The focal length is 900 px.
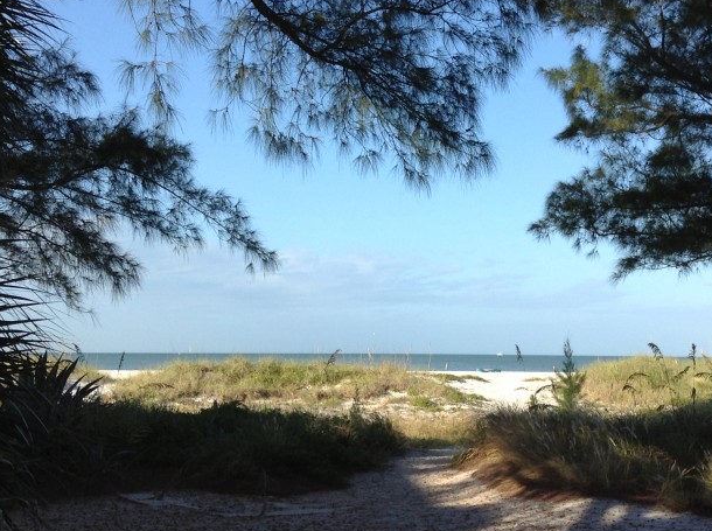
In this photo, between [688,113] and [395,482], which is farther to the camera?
[395,482]

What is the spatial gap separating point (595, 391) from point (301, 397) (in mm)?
5516

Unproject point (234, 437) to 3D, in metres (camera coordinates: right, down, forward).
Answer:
(-1.28, 1.81, 9.54)

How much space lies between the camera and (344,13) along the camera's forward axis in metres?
5.87

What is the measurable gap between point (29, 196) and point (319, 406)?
9.35m

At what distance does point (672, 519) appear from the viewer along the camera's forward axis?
645 centimetres

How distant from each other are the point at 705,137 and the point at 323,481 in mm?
4961

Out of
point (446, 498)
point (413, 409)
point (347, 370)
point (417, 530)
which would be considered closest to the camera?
point (417, 530)

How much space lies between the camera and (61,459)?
26.9 ft

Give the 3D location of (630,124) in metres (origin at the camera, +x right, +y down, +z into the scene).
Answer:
(2.52, -1.29, 8.13)

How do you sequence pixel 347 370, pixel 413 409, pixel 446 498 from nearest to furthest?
pixel 446 498 → pixel 413 409 → pixel 347 370

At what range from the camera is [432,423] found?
46.6ft

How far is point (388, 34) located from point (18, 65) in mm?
2438

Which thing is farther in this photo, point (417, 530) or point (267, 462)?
point (267, 462)

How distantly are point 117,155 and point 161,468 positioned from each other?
3288 mm

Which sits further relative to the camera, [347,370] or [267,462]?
[347,370]

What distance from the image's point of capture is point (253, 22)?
639 cm

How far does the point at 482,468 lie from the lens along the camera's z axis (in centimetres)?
918

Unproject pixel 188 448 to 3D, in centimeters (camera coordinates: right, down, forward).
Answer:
(-168, 185, 917)

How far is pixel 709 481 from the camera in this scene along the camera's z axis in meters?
6.91

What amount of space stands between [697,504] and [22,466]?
214 inches

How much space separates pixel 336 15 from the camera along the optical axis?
5.90 meters

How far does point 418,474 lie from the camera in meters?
9.70
